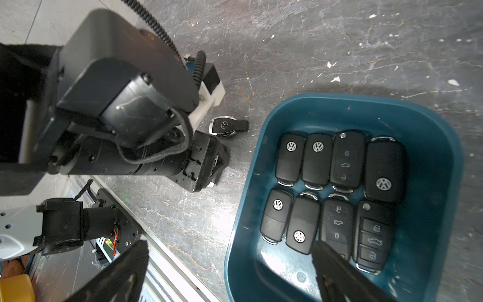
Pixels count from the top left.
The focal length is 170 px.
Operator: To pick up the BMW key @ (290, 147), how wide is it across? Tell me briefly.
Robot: Best guess: 1.3 in.
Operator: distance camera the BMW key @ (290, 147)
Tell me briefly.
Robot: 9.2 in, roughly.
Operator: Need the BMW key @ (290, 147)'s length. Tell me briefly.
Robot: Looks like 2.7 in.
